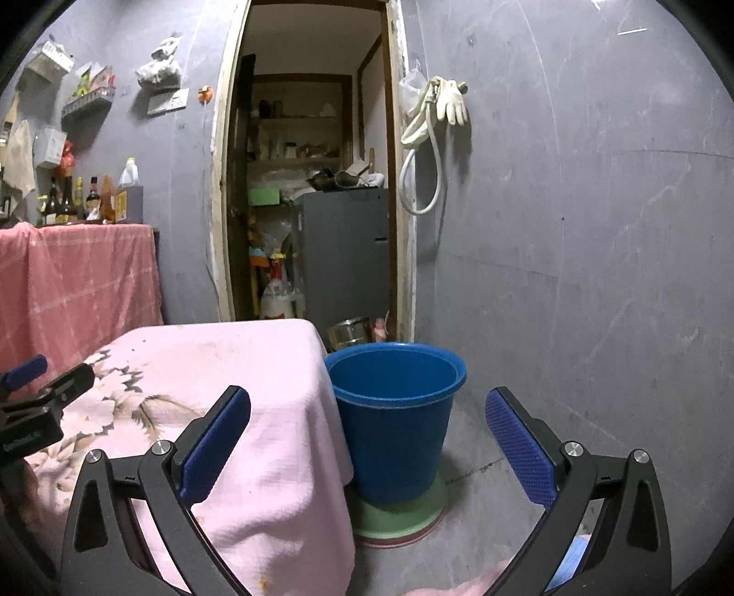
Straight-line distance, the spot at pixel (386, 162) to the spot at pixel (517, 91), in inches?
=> 44.3
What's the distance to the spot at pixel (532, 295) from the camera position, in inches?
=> 25.3
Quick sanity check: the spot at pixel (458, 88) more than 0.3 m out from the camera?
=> Yes.
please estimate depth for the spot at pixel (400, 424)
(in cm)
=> 39.8
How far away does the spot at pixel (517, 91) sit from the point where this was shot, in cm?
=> 52.1
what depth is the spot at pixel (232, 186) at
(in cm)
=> 149.5
